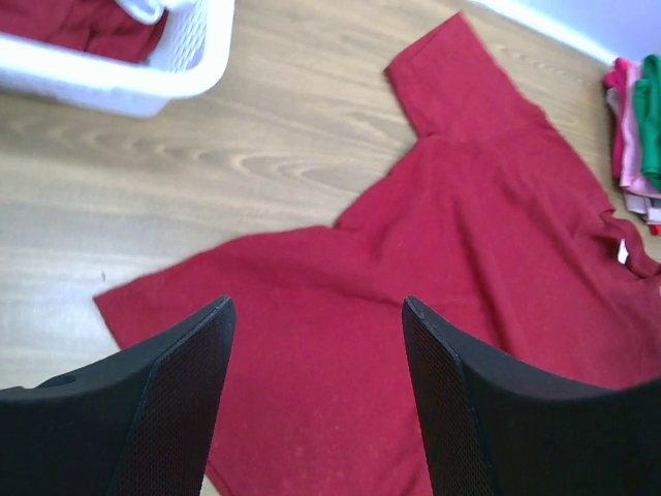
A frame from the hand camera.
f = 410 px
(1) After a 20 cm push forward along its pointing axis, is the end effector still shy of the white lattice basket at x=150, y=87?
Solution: No.
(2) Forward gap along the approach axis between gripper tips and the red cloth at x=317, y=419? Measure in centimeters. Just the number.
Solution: 2.7
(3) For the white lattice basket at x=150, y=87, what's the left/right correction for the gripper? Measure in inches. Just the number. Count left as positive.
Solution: 3.9
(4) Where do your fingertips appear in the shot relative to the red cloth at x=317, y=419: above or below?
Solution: Above.
